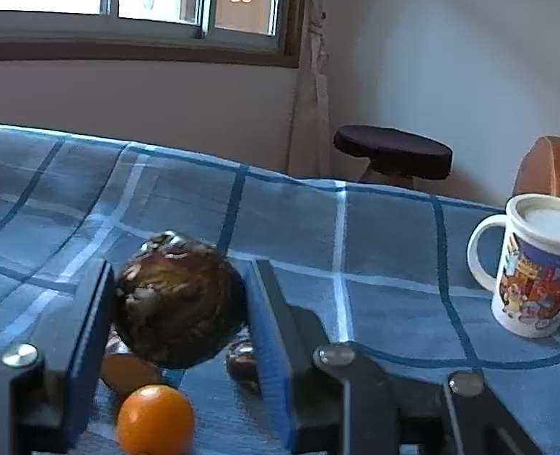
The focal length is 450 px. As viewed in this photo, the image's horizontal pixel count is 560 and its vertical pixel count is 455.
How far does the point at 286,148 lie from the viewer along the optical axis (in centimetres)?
262.5

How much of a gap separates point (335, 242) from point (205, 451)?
0.247 meters

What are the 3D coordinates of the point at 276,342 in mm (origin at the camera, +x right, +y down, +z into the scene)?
(0, 24, 91)

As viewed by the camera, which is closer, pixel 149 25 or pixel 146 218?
pixel 146 218

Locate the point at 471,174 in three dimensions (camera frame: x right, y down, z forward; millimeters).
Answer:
(1114, -256, 2362)

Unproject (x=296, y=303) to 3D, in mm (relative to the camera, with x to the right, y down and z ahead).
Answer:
(14, 59, 340)

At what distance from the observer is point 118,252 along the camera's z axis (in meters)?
0.345

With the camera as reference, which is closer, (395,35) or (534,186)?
(534,186)

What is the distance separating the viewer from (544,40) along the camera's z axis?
1.912 m

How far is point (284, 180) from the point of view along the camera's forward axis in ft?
1.472

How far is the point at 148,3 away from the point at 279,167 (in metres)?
1.287

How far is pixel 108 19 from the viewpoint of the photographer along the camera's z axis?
4.500ft

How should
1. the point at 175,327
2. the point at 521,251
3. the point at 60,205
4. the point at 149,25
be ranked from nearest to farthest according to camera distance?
1. the point at 175,327
2. the point at 521,251
3. the point at 60,205
4. the point at 149,25

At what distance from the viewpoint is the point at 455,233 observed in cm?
42.1

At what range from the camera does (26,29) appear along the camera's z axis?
1115mm

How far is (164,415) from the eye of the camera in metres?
0.182

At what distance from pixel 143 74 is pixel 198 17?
46.6 cm

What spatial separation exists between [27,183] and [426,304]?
0.403 meters

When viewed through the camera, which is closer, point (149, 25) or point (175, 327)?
point (175, 327)

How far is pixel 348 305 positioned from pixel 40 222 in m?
0.282

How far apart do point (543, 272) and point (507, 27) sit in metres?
2.269

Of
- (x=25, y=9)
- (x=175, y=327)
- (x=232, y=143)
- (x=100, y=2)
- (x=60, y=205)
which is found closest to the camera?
(x=175, y=327)

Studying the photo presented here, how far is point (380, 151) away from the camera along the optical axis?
2.044 metres
